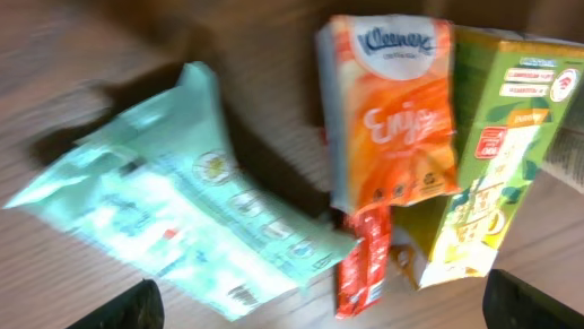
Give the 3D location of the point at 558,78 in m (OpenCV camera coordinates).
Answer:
(0.113, -0.037, 0.148)

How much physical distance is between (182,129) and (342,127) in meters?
0.057

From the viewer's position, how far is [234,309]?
0.615 feet

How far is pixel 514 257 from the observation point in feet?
0.911

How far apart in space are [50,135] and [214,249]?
77 millimetres

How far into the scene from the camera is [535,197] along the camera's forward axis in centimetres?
24.9

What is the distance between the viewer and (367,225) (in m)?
0.187

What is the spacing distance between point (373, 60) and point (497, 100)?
58 mm

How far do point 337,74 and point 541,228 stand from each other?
9.41 inches

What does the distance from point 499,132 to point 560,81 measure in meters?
0.034

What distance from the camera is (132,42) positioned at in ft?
0.452

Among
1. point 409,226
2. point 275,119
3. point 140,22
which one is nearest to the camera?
point 140,22

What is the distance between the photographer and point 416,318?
0.906 ft

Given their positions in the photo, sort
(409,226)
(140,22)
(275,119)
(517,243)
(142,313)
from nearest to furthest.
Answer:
(142,313)
(140,22)
(275,119)
(409,226)
(517,243)

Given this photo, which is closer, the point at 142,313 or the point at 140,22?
the point at 142,313

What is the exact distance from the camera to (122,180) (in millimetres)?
139

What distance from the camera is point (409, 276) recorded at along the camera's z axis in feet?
0.664

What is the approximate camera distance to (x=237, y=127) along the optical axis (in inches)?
6.45

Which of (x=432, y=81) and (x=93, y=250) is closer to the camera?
(x=432, y=81)

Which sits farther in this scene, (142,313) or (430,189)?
(430,189)

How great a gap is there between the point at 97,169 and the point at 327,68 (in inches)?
3.66

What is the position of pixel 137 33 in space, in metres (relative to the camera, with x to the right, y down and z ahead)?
(-0.056, -0.047, 0.137)

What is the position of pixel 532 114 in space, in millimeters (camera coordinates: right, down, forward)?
(105, -22, 154)
